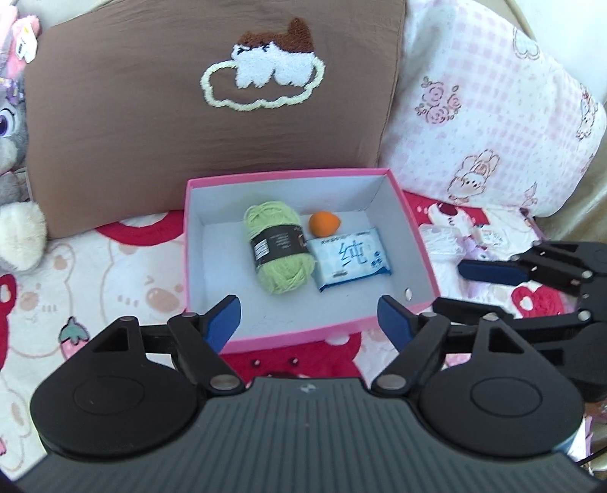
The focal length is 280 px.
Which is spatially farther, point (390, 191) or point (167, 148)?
point (390, 191)

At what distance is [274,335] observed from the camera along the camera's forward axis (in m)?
0.259

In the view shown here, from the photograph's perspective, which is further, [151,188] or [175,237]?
[175,237]

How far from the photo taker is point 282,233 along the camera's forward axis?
360 millimetres

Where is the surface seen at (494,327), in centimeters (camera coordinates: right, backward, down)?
(6.6, -7.9, 3.3)

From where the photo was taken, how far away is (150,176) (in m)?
0.357

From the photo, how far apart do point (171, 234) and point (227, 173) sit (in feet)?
0.453

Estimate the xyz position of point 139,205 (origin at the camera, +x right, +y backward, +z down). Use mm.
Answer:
(-261, -390, -44)

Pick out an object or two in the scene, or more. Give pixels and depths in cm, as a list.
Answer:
- pink-checked pillow [493,125]: 39.8 cm
- green yarn ball [279,248]: 35.2 cm
- orange egg-shaped sponge [323,223]: 42.8 cm
- brown cushion [189,94]: 31.0 cm
- bedspread [113,273]: 36.4 cm
- pink box [414,242]: 36.1 cm

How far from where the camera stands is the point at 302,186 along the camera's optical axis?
396 mm

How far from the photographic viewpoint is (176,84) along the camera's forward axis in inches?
11.84

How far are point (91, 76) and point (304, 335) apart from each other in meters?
0.454

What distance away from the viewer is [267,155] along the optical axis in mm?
377

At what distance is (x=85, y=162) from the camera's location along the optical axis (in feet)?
1.027

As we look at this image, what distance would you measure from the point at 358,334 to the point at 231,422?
366 mm

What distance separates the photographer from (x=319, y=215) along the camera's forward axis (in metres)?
0.431

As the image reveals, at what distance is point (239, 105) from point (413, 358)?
345 millimetres
